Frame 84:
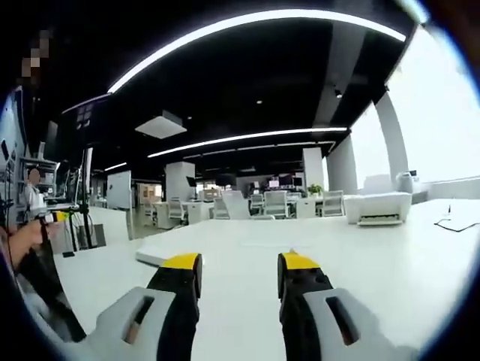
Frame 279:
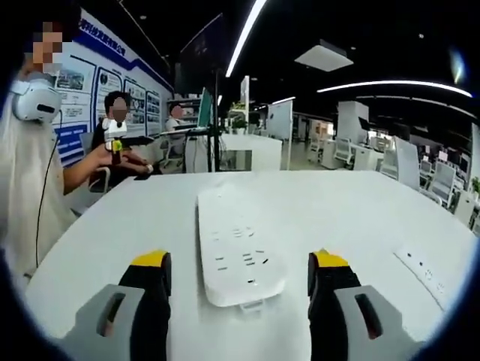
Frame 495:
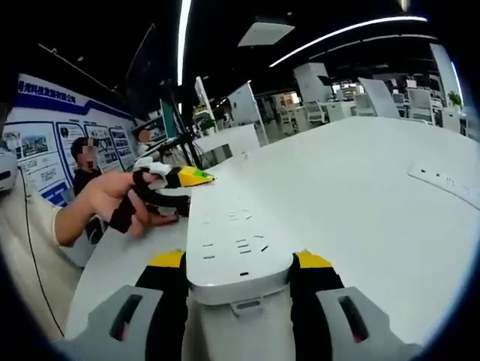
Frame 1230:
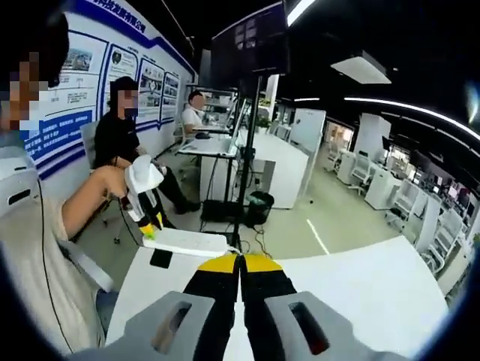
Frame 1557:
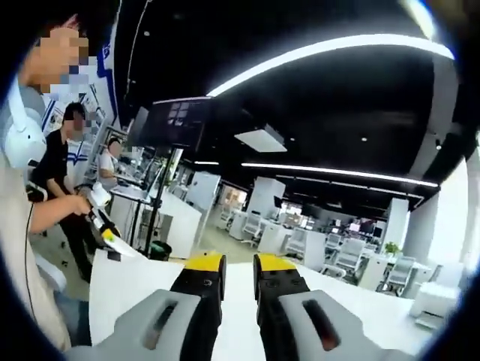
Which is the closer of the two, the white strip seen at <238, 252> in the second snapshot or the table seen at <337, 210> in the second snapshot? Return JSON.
{"estimate": "white strip"}
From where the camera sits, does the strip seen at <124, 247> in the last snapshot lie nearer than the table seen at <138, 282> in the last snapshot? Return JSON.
{"estimate": false}
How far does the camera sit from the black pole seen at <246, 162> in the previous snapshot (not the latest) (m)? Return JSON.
{"estimate_m": 0.85}
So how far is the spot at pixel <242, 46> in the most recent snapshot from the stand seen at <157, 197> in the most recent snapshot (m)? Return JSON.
{"estimate_m": 2.01}
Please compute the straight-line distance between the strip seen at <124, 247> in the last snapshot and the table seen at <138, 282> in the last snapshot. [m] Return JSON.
{"estimate_m": 0.18}
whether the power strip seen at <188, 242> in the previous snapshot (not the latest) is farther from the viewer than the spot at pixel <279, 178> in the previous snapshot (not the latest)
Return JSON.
{"estimate": false}
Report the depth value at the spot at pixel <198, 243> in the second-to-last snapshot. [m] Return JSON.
{"estimate_m": 0.37}
